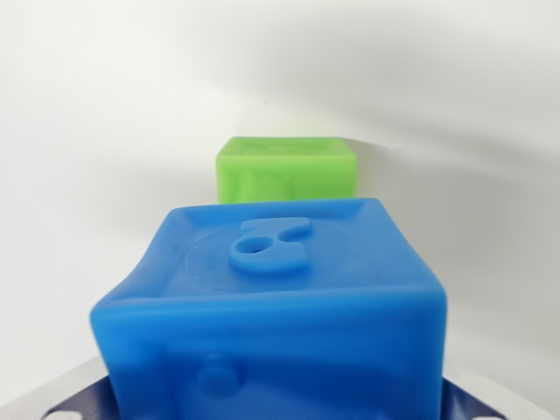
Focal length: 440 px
Operator: Please tell me the depth of the point at (275, 73) as seen from the camera. Answer in m. No need to be exact. Answer in JSON.
Robot: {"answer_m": 0.22}
Operator: From where this photo was taken, how far away is the point at (184, 27), in m? No need to be exact. Answer in JSON.
Robot: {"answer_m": 0.21}
Operator: Say the depth of the point at (142, 169). Answer in m. No need to be exact. Answer in JSON.
Robot: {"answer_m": 0.23}
Operator: Kindly provide the distance between the point at (184, 27) and the point at (400, 146). Answer in m. No need to be exact. Answer in JSON.
Robot: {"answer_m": 0.12}
Operator: Depth estimate for the point at (400, 146), please. Answer in m. No need to be exact. Answer in JSON.
Robot: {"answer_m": 0.23}
Operator: how much deeper in the frame is the point at (73, 321) than the point at (70, 44)
Answer in m. No need to be exact. Answer in JSON.
Robot: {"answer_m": 0.04}
Operator: What depth does the camera see the point at (279, 87) at, in m? No need to be exact. Answer in JSON.
Robot: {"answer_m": 0.22}
Operator: what is distance between the point at (142, 169) and the point at (70, 44)
Answer in m. No need to be exact. Answer in JSON.
Robot: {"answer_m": 0.07}
